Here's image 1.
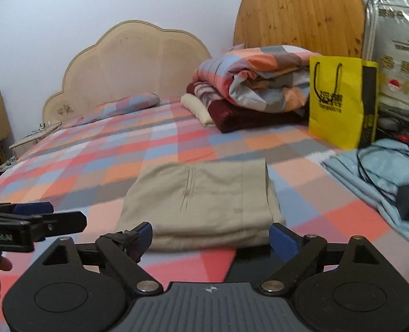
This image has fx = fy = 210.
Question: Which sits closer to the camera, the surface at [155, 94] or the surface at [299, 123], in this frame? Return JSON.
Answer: {"result": "surface at [299, 123]"}

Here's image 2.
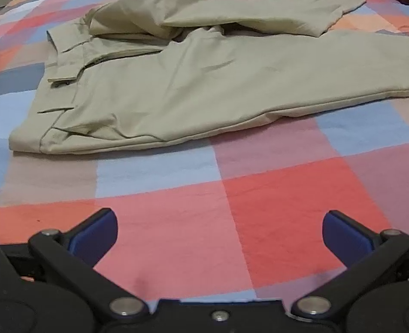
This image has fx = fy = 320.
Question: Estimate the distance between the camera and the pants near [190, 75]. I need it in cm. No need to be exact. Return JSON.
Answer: {"result_cm": 33}

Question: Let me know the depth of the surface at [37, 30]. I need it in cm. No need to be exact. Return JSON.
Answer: {"result_cm": 54}

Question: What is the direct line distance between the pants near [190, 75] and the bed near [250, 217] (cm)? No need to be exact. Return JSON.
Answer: {"result_cm": 18}

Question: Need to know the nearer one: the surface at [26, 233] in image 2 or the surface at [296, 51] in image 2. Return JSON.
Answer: {"result": "surface at [26, 233] in image 2"}

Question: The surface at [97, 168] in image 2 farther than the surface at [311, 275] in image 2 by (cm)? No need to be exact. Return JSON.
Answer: {"result_cm": 8}

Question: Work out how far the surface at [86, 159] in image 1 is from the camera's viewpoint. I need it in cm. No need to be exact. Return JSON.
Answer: {"result_cm": 65}

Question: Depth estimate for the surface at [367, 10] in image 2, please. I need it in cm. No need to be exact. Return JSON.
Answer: {"result_cm": 55}

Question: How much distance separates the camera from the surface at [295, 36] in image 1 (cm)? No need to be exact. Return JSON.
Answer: {"result_cm": 83}

